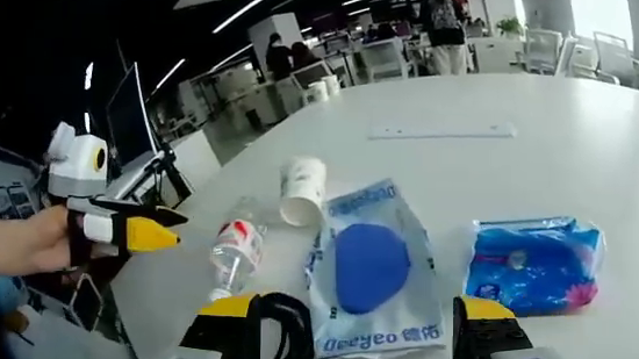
### Range to the blue-pad packet at <536, 265>?
166 mm.

### Roughly how long would you say the paper cup at <303, 174> is?
98 mm.

### the paper cup at <303, 174>, width
59 mm.

### Tell which is farther away: the plastic bottle at <239, 242> or the paper cup at <303, 174>.
The paper cup.

